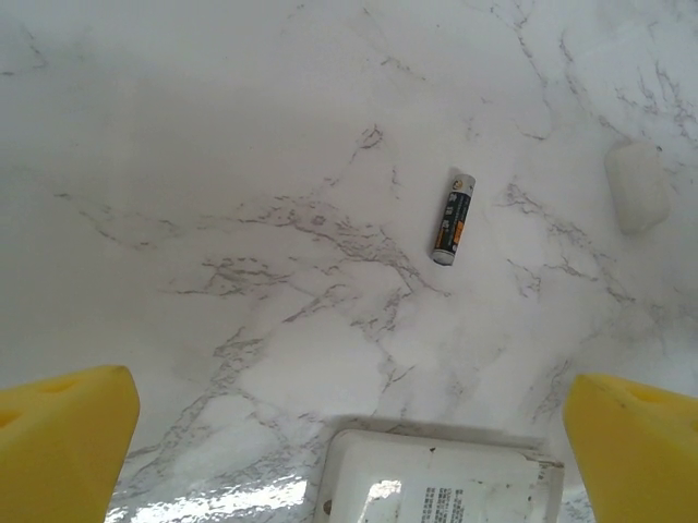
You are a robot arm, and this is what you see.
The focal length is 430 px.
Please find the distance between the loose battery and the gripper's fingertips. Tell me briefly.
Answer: Something like 11.7 cm.
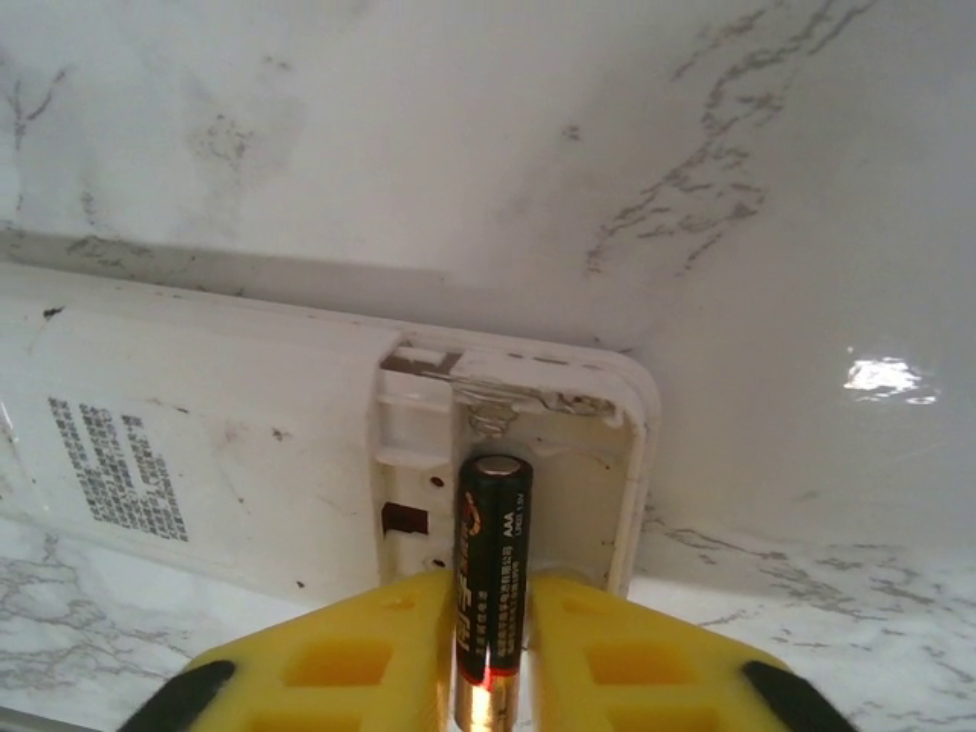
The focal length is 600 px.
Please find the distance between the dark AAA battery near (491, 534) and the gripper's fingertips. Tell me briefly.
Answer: Something like 2.0 cm.
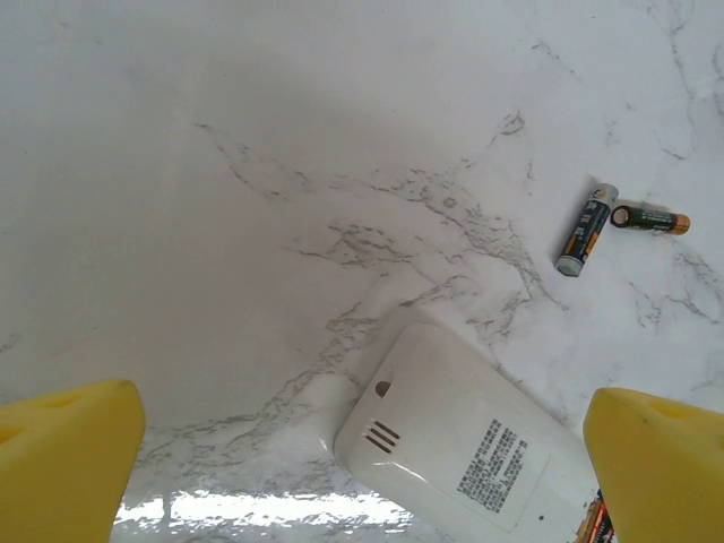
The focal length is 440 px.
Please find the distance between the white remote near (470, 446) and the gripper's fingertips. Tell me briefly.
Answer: Something like 6.3 cm.
